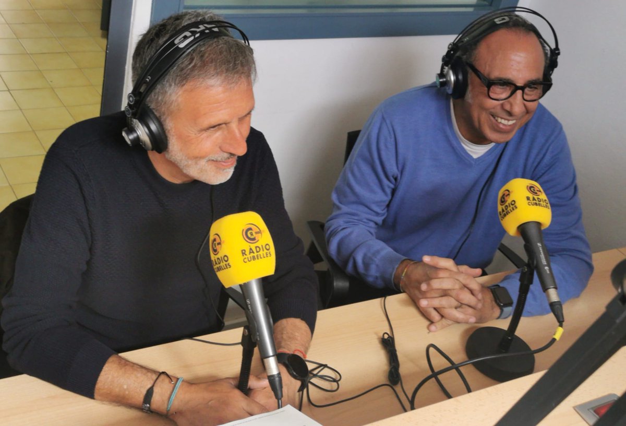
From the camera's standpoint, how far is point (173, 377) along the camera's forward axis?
116 cm

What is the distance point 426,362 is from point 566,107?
4.97 ft

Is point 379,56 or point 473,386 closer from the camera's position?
point 473,386

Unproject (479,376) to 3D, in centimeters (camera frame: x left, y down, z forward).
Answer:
(-35, 34, 132)

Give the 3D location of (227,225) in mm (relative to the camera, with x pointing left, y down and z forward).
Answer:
(129, 19, 951)

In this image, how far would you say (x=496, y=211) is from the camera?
1.87m

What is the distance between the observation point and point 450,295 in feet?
4.74

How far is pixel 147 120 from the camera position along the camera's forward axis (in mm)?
1215

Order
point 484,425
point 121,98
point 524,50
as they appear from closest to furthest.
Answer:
point 484,425 → point 524,50 → point 121,98

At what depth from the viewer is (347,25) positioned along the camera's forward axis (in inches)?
85.4

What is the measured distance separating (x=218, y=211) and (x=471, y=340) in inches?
25.3

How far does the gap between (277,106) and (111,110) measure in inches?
22.0

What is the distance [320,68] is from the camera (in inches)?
87.0

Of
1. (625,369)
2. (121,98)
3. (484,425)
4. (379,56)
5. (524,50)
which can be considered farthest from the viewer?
(379,56)

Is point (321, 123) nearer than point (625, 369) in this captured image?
No

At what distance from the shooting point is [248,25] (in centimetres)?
196

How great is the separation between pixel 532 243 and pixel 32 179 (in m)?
2.53

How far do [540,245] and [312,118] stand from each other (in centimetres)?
128

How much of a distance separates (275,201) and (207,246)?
19cm

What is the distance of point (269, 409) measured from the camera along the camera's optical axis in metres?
1.15

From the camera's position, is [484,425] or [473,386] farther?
[473,386]

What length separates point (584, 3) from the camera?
232cm

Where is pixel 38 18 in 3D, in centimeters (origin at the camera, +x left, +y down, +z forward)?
(200, -142, 458)
